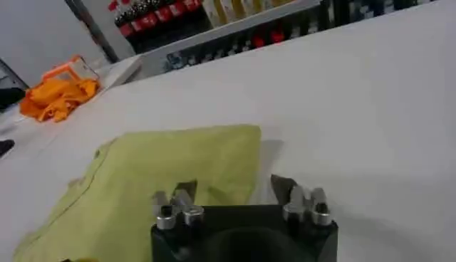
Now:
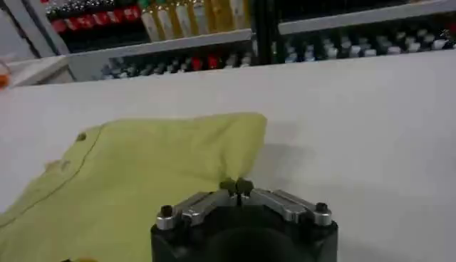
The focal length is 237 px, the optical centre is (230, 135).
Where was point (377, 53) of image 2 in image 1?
out of view
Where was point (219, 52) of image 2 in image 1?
[281, 27]
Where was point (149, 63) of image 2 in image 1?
[207, 52]
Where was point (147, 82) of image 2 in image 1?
[240, 59]
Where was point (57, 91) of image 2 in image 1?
[150, 84]
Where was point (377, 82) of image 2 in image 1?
out of view
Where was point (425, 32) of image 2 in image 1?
out of view
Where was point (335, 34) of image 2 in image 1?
out of view
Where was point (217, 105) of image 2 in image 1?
[341, 65]
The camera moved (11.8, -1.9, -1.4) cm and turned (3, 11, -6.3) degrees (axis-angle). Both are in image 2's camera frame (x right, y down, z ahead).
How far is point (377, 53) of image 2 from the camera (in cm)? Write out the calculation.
Match in image 1: out of view, so can't triangulate
Estimated depth: about 90.9 cm
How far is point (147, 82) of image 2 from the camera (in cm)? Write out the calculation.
Match in image 1: (240, 59)
Lens distortion: small
Without the rotation = (240, 59) rotated by (-3, -11, 6.3) degrees = (202, 71)
Shift in x = 202 - 147 = 55 px
Pixels from centre = 202 - 230 = -28 px
Depth = (focal length * move right - pixels from centre * move ahead) / shift = (237 * 11.8 - (-28) * (-1.4)) / 55 = (2796.6 - 39.2) / 55 = 2757.4 / 55 = 50.1 cm
